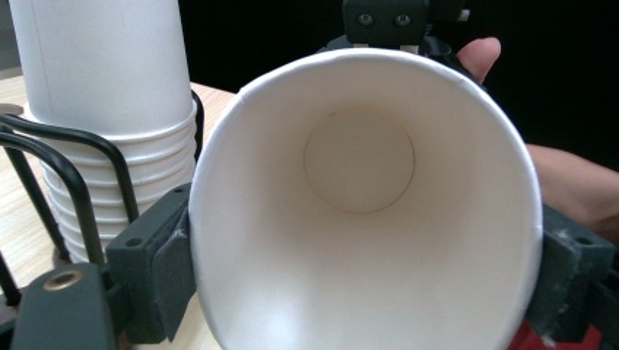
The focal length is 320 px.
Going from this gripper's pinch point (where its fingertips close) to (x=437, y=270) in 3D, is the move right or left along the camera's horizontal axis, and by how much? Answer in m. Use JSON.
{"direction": "right", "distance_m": 0.025}

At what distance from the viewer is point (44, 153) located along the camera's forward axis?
0.135 m

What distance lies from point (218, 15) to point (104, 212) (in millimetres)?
805

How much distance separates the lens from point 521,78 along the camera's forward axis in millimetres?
723

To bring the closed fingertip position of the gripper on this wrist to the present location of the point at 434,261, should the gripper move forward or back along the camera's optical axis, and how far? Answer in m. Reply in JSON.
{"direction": "back", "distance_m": 0.025}

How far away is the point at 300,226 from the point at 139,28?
0.125 m

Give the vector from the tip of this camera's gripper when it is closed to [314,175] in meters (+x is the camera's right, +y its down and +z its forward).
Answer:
(-0.008, -0.007, 0.014)

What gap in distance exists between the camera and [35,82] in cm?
15.0

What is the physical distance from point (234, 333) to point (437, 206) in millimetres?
66

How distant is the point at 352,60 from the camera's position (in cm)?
6.2

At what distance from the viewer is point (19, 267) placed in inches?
8.97

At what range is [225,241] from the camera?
0.079m

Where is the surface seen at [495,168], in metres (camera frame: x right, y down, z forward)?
(0.040, -0.002, 0.068)

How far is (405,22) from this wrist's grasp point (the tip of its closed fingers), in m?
0.116

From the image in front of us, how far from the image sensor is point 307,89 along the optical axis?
0.075 metres

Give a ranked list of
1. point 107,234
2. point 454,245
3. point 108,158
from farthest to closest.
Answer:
1. point 107,234
2. point 108,158
3. point 454,245

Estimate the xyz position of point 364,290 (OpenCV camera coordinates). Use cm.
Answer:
(1.6, 3.5, 9.5)

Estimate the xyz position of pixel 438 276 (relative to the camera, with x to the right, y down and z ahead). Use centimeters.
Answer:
(3.5, 2.7, 8.6)

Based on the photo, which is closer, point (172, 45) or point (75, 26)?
point (75, 26)

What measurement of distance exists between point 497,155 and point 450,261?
0.107 feet

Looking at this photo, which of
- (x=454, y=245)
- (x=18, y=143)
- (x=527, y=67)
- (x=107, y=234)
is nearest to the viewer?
(x=454, y=245)

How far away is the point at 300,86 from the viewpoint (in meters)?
0.072

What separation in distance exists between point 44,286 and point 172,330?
0.025 m

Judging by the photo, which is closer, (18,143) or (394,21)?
(18,143)

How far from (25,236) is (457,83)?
323 mm

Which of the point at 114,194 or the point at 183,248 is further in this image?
the point at 114,194

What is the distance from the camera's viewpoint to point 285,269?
0.314 feet
